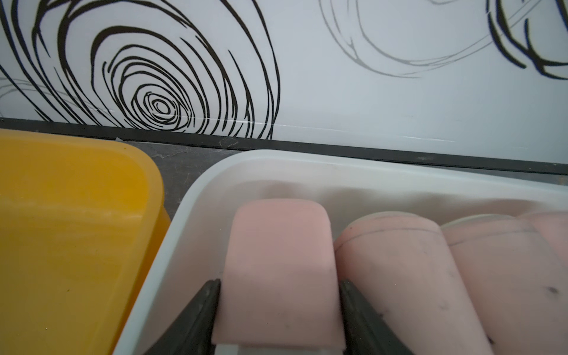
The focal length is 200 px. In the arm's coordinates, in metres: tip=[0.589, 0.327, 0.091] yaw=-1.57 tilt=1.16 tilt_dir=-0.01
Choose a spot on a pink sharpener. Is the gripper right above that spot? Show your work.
Pink sharpener: at (277, 239)
Where the gripper would land: (279, 289)
Gap right in the image ≈ -0.002 m
Gap up in the image ≈ 0.014 m
Image right, in the arm's axes = (cos(yaw), sin(yaw)) = (cos(-1.57), sin(-1.57)) = (0.001, -1.000)
Image up, in the arm's axes = (-sin(yaw), cos(yaw)) = (1.000, 0.001)
Move = gap right · image right + gap up · image up = -0.002 · (0.001, -1.000) + 0.014 · (1.000, 0.001) = (0.014, 0.002) m
Target = tip + move = (0.589, 0.327) + (0.014, 0.002) = (0.603, 0.329) m
Distance to move = √(0.014² + 0.002²) = 0.014 m
Lined up (within 0.02 m)? 0.014 < 0.02, so yes
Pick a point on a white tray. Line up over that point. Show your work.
White tray: at (190, 215)
Where the gripper would land: (279, 289)
Gap right in the image ≈ -0.051 m
Gap up in the image ≈ 0.034 m
Image right, in the arm's axes = (cos(yaw), sin(yaw)) = (cos(-1.57), sin(-1.57)) = (0.001, -1.000)
Image up, in the arm's axes = (-sin(yaw), cos(yaw)) = (1.000, 0.001)
Move = gap right · image right + gap up · image up = -0.051 · (0.001, -1.000) + 0.034 · (1.000, 0.001) = (0.034, 0.051) m
Target = tip + move = (0.589, 0.327) + (0.034, 0.051) = (0.623, 0.378) m
Distance to move = √(0.034² + 0.051²) = 0.061 m
Lined up before the move (within 0.02 m)? 0.061 ≥ 0.02, so no
